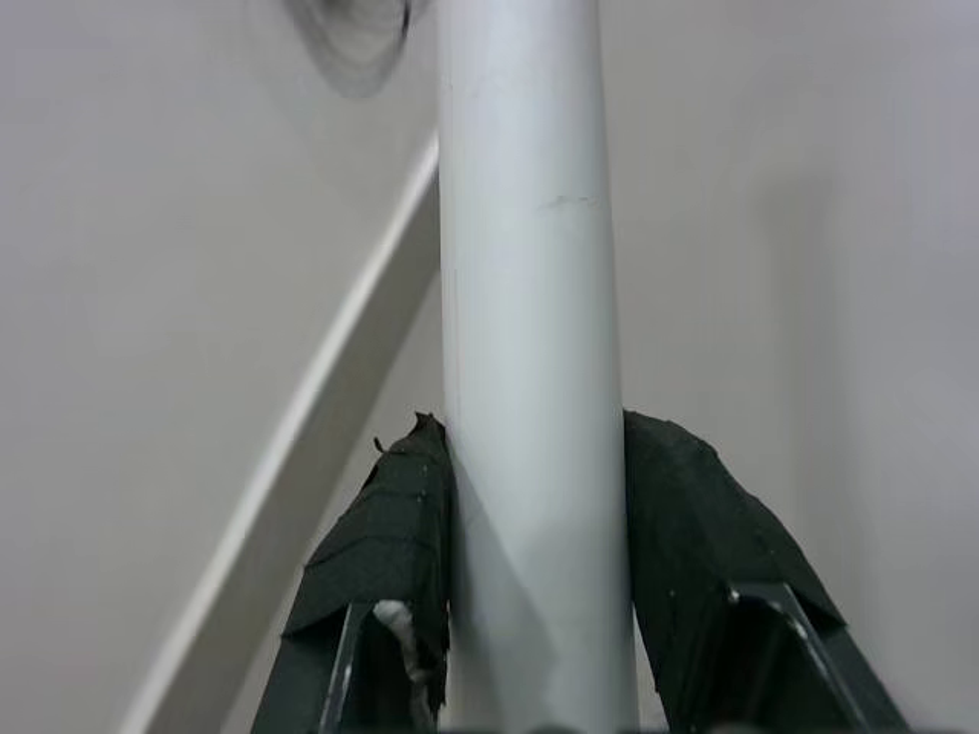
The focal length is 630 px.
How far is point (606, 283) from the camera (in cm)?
9.4
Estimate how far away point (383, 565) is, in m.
0.066
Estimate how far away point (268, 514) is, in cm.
56.6
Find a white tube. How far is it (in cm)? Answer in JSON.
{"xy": [542, 643], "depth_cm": 7.8}
